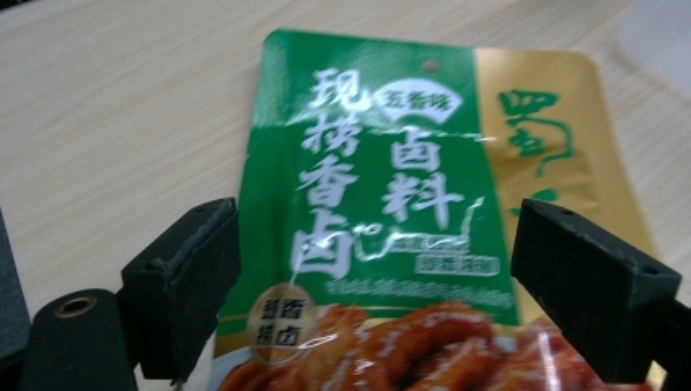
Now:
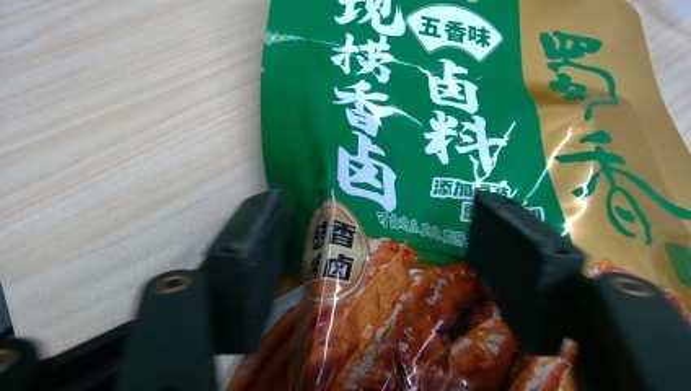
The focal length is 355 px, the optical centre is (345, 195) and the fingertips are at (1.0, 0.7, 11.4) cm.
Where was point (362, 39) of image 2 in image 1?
[333, 117]
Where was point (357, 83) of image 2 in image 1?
[325, 159]
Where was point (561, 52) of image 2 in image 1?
[519, 109]
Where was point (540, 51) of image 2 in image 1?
[498, 109]
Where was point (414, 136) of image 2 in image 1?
[373, 199]
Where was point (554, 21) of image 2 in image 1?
[512, 81]
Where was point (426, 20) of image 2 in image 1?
[390, 93]
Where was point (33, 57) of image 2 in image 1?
[59, 138]
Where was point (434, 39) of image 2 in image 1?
[398, 109]
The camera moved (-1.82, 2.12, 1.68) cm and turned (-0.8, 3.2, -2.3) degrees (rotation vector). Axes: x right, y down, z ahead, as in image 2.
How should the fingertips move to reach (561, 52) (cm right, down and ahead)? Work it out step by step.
Match in image 1: (519, 109)
Lens distortion: small
Corrected for the turn = (519, 109) rotated by (0.8, -3.2, 2.3) degrees = (499, 113)
Disparity in x = 499 - 561 = -62 px
Pixels from centre = 499 - 345 = 154 px
Depth = (focal length · move right - pixels from centre · move ahead) / disparity = (355 · (-1.82) - 154 · 1.68) / (-62) = (-646.1 - 258.72) / (-62) = -904.82 / (-62) = 14.6 cm
Right of the camera ≈ 9.0 cm
Down from the camera ≈ -6.0 cm
From the fingertips = (right, down, depth) - fingertips = (9.0, -6.0, 14.6) - (1.0, 0.7, 11.4) = (8.0, -6.7, 3.2) cm
Between the fingers? no
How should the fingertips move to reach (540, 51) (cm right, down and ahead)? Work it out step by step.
Match in image 1: (498, 109)
Lens distortion: small
Corrected for the turn = (498, 109) rotated by (0.8, -3.2, 2.3) degrees = (479, 111)
Disparity in x = 479 - 540 = -61 px
Pixels from centre = 479 - 345 = 134 px
Depth = (focal length · move right - pixels from centre · move ahead) / disparity = (355 · (-1.82) - 134 · 1.68) / (-61) = (-646.1 - 225.12) / (-61) = -871.22 / (-61) = 14.3 cm
Right of the camera = (x - centre x) · depth / focal length = (540 - 345) · 14.3 / 355 = 7.9 cm
Down from the camera = (y - centre y) · depth / focal length = (51 - 195) · 14.3 / 355 = -5.8 cm
From the fingertips = (right, down, depth) - fingertips = (7.9, -5.8, 14.3) - (1.0, 0.7, 11.4) = (6.9, -6.5, 2.9) cm
Between the fingers? no
